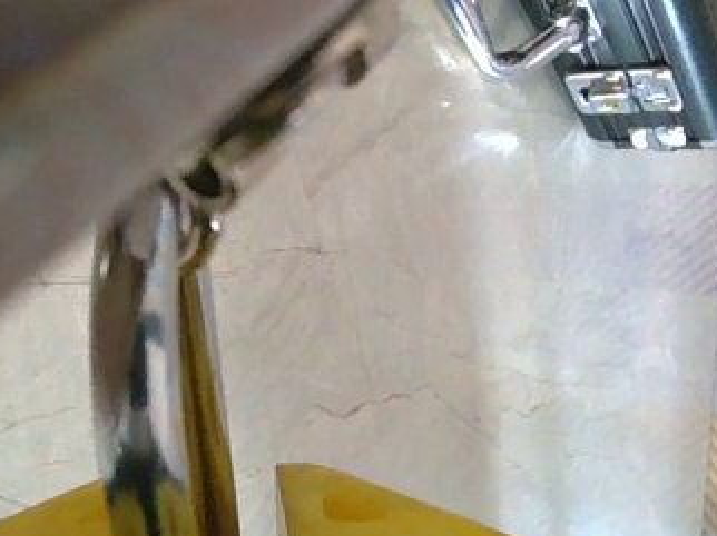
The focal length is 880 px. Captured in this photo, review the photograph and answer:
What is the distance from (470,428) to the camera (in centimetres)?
34.4

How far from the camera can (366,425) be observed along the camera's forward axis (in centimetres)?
28.3

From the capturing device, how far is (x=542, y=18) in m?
0.34

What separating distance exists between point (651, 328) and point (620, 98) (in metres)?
0.20

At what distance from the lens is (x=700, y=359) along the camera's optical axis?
2.040ft

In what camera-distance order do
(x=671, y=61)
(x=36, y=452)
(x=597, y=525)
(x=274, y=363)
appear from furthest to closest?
1. (x=597, y=525)
2. (x=671, y=61)
3. (x=274, y=363)
4. (x=36, y=452)

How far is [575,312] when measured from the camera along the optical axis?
428mm

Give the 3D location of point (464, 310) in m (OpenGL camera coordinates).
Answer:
(0.037, -0.015, -0.333)

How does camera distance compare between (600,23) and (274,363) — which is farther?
(600,23)

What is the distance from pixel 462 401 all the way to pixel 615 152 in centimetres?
19.0

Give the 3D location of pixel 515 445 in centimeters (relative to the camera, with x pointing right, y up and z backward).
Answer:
(6.2, -7.2, -37.9)

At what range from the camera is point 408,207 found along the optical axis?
0.30 meters

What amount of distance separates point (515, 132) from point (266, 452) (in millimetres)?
182

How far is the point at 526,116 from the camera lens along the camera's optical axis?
0.37m

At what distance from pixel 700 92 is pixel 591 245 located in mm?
102

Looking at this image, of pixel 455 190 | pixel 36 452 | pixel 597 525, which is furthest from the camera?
pixel 597 525

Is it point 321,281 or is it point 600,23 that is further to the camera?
point 600,23

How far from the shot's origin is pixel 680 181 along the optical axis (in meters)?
0.56

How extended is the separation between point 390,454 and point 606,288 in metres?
0.21

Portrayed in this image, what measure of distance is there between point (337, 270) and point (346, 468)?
0.06m

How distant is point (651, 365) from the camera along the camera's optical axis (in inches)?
20.92

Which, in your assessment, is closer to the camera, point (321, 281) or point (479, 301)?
point (321, 281)

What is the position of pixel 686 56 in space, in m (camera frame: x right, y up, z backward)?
(0.122, 0.080, -0.344)
